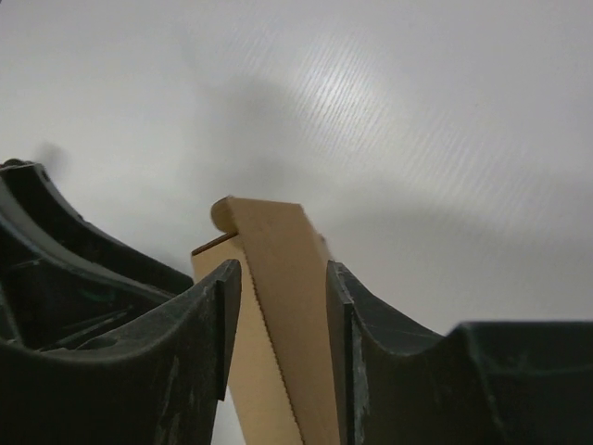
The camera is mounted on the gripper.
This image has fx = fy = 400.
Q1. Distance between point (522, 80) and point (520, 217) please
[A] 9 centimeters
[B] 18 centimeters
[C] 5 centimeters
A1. [A] 9 centimeters

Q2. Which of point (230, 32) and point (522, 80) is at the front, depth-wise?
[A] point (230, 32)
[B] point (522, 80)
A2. [B] point (522, 80)

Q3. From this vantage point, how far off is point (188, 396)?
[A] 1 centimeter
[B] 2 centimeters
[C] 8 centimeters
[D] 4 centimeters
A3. [C] 8 centimeters

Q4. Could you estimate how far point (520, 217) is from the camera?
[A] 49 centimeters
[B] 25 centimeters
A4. [B] 25 centimeters

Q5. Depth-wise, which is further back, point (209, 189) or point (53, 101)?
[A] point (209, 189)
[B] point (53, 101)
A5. [B] point (53, 101)

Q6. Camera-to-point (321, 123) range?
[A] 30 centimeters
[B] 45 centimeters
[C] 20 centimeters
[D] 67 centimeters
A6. [A] 30 centimeters

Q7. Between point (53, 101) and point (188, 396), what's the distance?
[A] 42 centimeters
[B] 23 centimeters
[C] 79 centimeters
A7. [A] 42 centimeters

